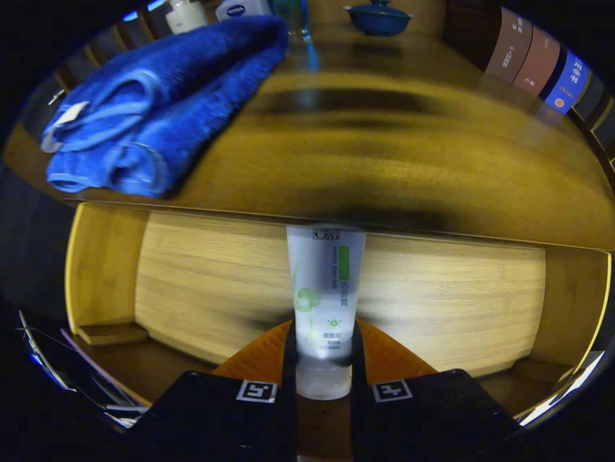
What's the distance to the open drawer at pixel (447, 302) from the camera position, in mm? I'd estimate 151mm.
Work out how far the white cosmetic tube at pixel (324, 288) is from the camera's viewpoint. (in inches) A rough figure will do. Maybe 5in.
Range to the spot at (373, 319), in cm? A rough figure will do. Depth: 16cm.
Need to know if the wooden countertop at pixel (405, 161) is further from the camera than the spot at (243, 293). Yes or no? no
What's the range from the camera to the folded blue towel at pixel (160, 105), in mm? Roughly 73mm from the viewpoint.
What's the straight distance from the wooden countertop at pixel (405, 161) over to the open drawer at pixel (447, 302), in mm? Straight line: 135mm.
